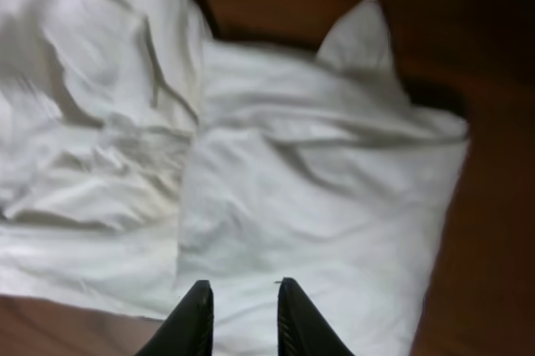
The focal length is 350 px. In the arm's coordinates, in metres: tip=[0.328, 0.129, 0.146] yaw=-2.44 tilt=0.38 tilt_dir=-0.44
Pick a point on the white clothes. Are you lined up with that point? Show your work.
White clothes: at (281, 180)
Going straight down, the gripper lands at: (280, 218)
Gap right in the image ~ 0.001 m
Gap up in the image ~ 0.024 m
Image right, in the arm's axes = (cos(yaw), sin(yaw)) = (cos(-2.44), sin(-2.44)) = (-0.764, -0.645)
Image up, in the arm's axes = (-sin(yaw), cos(yaw)) = (0.645, -0.764)
Move = gap right * image right + gap up * image up = 0.001 * (-0.764, -0.645) + 0.024 * (0.645, -0.764) = (0.015, -0.019) m
New position = tip + move = (0.328, 0.129) + (0.015, -0.019) = (0.343, 0.110) m
Distance to move = sqrt(0.015**2 + (-0.019)**2) = 0.024 m
Lined up (within 0.02 m)? 0.024 >= 0.02, so no
